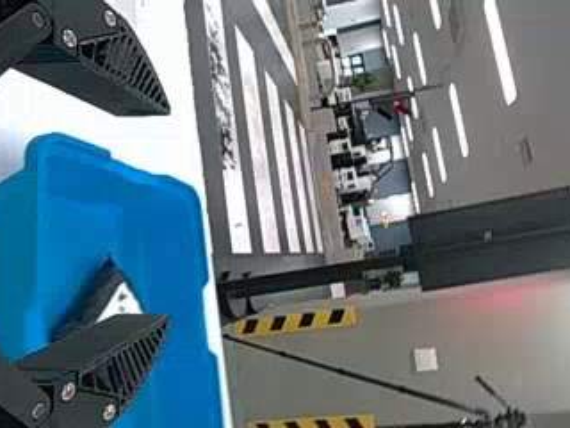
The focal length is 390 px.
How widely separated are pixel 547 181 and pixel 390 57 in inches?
222.68

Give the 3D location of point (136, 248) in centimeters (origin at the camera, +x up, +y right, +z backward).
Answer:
(-4.1, -17.6, -47.0)

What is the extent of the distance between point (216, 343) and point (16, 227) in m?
0.418

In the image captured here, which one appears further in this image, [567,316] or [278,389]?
[278,389]

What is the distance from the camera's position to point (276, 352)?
1.651 metres

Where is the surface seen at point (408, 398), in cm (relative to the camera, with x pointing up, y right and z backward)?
(-108.5, 72.8, -222.9)

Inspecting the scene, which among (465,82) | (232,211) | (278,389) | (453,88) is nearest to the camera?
(278,389)

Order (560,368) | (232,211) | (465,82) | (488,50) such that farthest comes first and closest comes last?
(465,82) → (488,50) → (232,211) → (560,368)

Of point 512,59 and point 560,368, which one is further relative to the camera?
point 512,59

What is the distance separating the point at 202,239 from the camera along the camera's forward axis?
1.592 feet

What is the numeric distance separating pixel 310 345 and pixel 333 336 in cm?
15.9

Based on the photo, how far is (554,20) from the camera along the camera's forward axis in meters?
3.100

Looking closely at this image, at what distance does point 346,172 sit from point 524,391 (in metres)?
7.528

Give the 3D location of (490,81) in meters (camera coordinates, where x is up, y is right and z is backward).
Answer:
(1.690, 2.613, -4.740)

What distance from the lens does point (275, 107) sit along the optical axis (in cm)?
470.3

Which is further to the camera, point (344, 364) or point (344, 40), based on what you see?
point (344, 40)

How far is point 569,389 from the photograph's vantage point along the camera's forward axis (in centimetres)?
201.5

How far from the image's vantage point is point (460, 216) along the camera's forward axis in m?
1.650

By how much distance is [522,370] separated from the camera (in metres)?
2.086

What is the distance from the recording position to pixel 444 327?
2.225 meters

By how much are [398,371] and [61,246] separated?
2278 mm

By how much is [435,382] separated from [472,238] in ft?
3.568

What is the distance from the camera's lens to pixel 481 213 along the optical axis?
163.0cm
